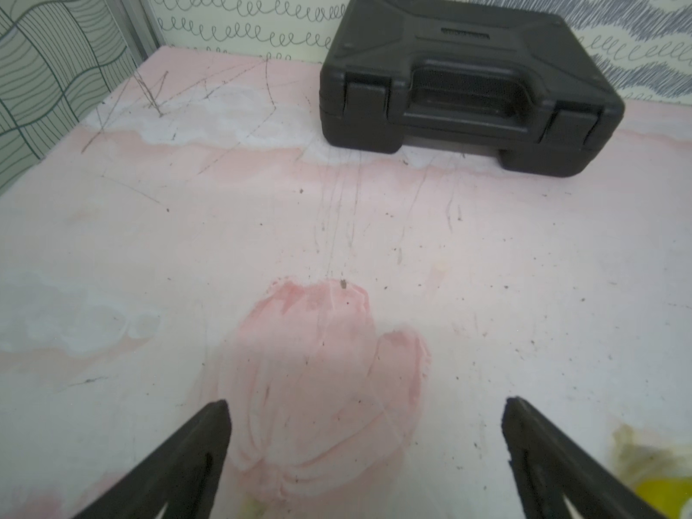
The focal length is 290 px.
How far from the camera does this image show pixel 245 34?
380 mm

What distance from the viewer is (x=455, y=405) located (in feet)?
0.491

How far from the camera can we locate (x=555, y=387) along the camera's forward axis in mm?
153

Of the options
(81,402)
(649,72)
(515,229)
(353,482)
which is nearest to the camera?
(353,482)

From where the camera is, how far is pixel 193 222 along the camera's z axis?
217 mm

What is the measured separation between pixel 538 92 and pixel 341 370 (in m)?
0.230

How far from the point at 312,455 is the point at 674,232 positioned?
30.4 cm

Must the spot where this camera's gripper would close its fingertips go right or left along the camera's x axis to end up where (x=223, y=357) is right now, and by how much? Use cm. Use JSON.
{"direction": "left", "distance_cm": 7.3}

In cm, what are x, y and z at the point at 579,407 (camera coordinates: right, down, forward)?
(12.4, 7.4, 14.7)

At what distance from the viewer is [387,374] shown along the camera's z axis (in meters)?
0.159

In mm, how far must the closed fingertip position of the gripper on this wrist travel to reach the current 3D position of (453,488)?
74

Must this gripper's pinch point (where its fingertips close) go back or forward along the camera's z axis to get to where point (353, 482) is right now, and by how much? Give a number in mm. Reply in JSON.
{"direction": "forward", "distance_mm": 38}

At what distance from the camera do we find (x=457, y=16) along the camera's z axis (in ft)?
0.896

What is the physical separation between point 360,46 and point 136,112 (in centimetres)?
22.0

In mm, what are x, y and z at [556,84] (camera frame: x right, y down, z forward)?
(159, -123, 205)

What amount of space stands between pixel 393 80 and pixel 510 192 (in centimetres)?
12.8

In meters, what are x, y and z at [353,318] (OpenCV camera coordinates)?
(0.005, 0.033, 0.176)

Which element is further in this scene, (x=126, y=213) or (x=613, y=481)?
(x=126, y=213)

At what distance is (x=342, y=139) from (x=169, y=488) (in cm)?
23.4

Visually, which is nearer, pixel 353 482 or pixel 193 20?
pixel 353 482

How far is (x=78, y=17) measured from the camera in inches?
12.79

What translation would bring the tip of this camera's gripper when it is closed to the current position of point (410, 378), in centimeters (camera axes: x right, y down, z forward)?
(2.8, 1.2, 6.1)

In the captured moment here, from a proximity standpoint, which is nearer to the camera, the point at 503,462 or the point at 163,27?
the point at 503,462

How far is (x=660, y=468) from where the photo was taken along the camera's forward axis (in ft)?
0.435

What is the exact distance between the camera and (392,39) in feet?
0.789

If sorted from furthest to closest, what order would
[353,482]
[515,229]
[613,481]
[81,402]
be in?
[515,229] > [81,402] > [353,482] > [613,481]

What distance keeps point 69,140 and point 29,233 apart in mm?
98
